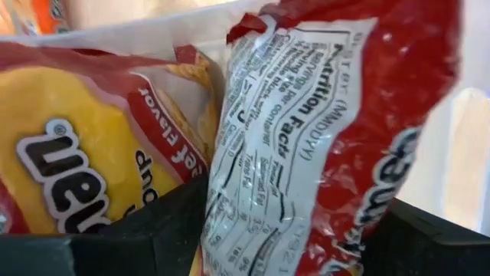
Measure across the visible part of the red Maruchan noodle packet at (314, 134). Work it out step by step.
Physical span ~ 5.6 cm
Edge pixels: (221, 123), (415, 147)
Span in the image = sqrt((415 - 221)**2 + (147 - 123)**2) = 195 px
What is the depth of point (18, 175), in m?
0.065
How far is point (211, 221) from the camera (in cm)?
8.2
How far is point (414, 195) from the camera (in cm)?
16.9
